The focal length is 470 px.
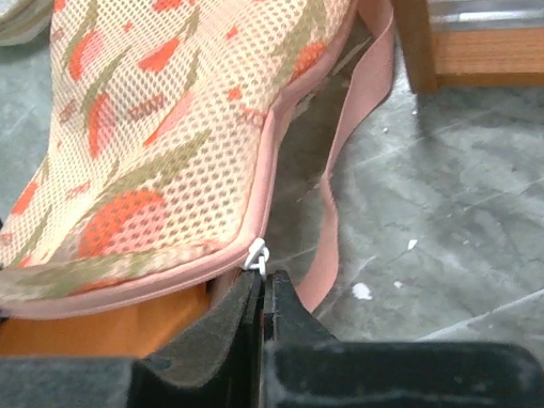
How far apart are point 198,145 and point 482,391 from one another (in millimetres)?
127

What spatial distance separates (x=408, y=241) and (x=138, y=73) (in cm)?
13.6

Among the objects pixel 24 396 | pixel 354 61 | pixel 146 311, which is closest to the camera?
pixel 24 396

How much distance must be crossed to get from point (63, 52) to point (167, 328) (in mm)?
152

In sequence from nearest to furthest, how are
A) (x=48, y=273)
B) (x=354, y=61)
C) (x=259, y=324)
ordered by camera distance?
(x=259, y=324) < (x=48, y=273) < (x=354, y=61)

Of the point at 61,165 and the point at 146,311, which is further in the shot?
the point at 61,165

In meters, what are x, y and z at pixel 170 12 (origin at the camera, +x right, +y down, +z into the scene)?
(-0.045, -0.085, 0.211)

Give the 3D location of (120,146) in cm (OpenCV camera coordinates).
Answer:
(-6.5, -2.4, 20.3)

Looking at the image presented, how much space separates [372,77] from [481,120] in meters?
0.050

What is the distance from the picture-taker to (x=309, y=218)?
0.687 ft

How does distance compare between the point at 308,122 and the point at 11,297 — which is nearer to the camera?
the point at 11,297

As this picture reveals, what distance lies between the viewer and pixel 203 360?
7.5 cm

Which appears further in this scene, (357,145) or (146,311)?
(357,145)

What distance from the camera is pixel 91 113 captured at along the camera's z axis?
0.714ft

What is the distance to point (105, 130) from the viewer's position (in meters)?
0.211

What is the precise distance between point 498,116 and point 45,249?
0.666 ft

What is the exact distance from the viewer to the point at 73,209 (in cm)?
20.8

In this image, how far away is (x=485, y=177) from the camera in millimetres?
185

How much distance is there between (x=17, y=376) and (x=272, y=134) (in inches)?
5.04

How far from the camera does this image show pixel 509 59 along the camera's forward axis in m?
0.169

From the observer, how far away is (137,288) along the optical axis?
122 mm

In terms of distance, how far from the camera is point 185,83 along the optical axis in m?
0.185

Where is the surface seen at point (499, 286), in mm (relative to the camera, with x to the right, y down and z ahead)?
(87, 32, 174)
